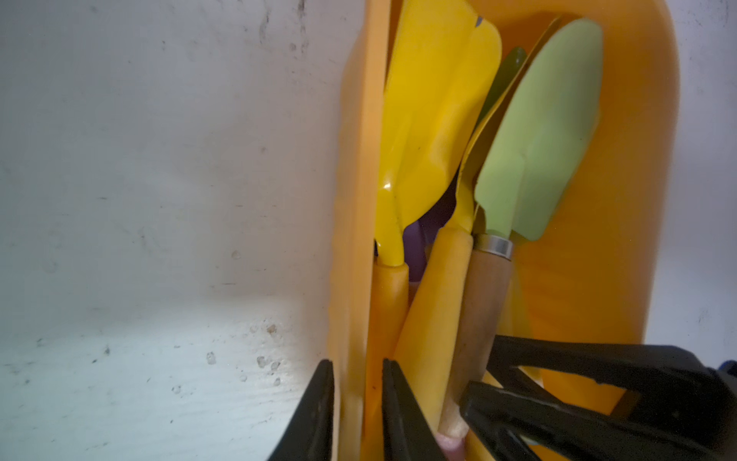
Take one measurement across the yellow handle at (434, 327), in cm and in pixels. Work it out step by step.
Actual size ≈ 2.4 cm
Edges: (405, 322), (456, 331)
Size in the image = sqrt((456 - 405)^2 + (331 - 322)^2) = 52 px
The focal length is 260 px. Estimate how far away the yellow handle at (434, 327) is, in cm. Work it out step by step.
Depth = focal length * actual size / size in the image = 260 * 2.4 / 52 = 12.0 cm
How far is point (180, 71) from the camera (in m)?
0.104
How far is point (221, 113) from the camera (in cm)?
11.1
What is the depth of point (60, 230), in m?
0.095
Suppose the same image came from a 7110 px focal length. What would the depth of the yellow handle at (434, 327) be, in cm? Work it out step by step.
Depth = focal length * actual size / size in the image = 7110 * 2.4 / 52 = 328.2 cm
